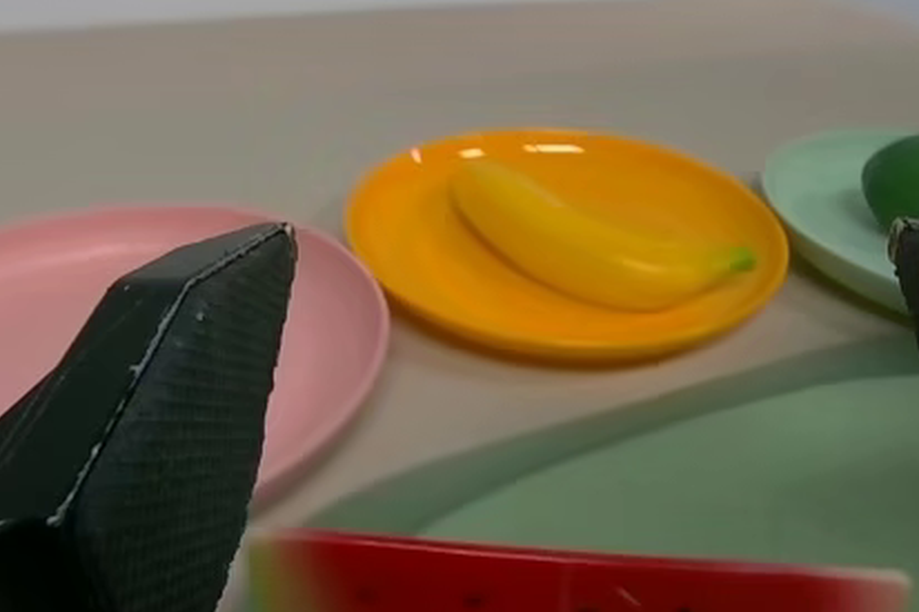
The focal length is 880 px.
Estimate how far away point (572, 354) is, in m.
0.316
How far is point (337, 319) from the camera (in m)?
0.322
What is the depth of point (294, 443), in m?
0.262
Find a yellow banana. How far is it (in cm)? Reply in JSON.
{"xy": [613, 265], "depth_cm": 35.3}
